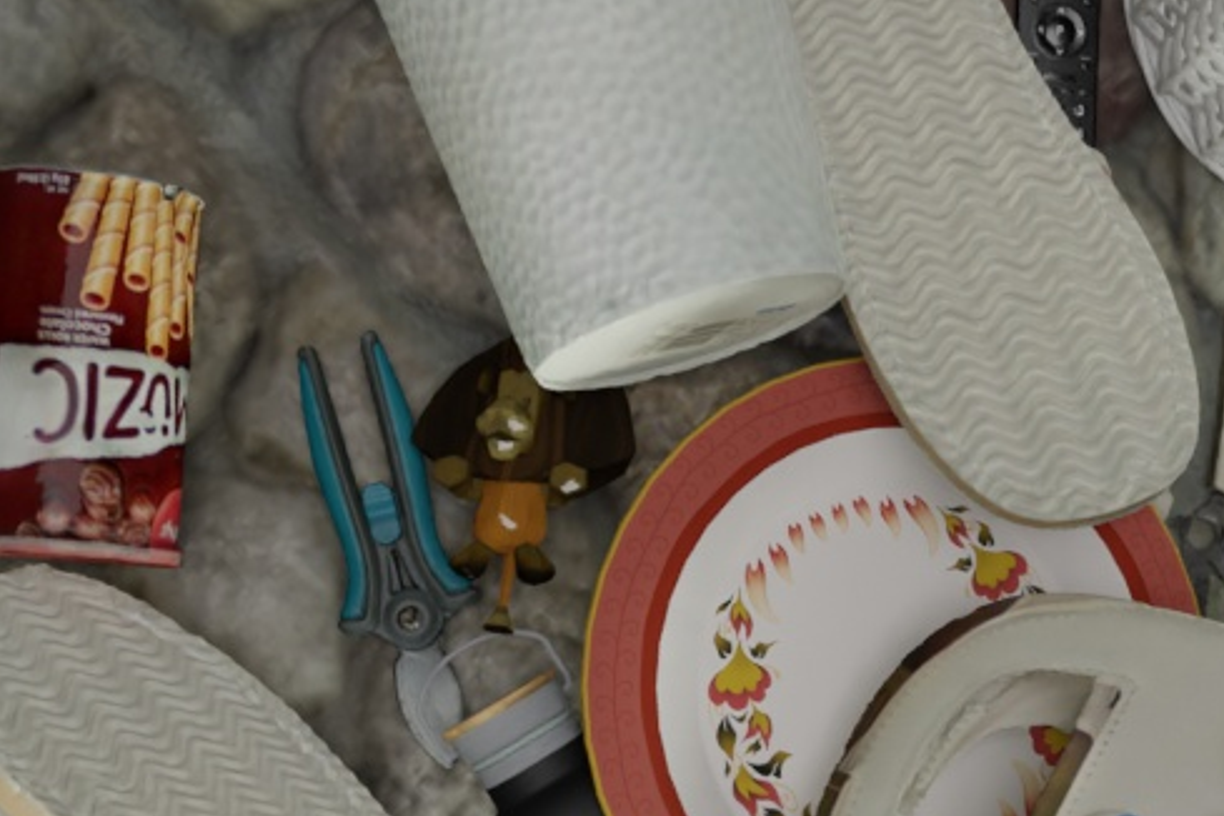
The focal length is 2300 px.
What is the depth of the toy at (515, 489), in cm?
76.4
